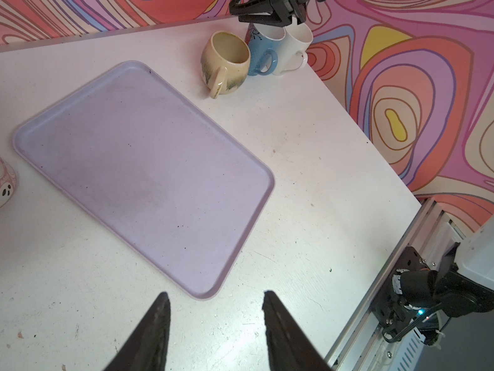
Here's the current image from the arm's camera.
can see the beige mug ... Yep
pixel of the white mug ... column 295, row 46
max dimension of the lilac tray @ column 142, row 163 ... 38.4 cm
